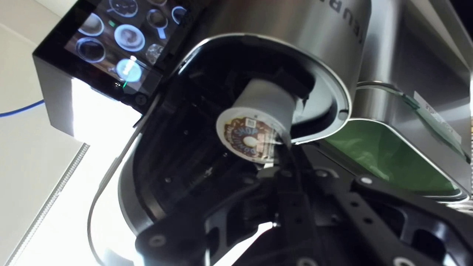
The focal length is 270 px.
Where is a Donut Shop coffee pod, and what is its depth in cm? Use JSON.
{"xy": [258, 114], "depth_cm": 16.0}
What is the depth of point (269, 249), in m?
0.08
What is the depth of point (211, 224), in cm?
9.6
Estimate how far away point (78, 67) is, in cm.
19.3
